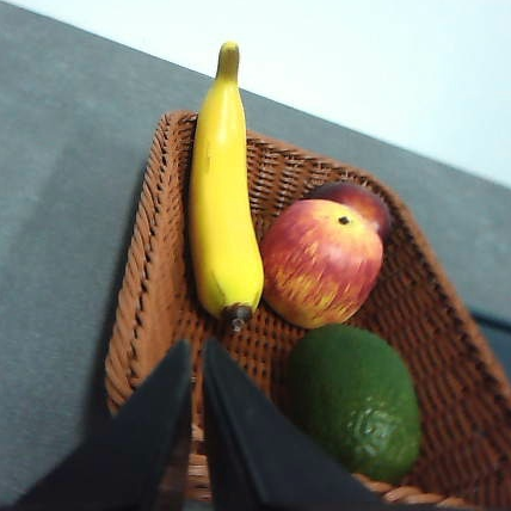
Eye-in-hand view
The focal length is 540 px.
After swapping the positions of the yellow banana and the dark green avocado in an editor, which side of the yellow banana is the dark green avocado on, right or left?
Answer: left
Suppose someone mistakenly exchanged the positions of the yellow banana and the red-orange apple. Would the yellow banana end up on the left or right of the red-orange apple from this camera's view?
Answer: right
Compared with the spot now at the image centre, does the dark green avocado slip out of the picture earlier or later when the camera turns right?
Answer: later
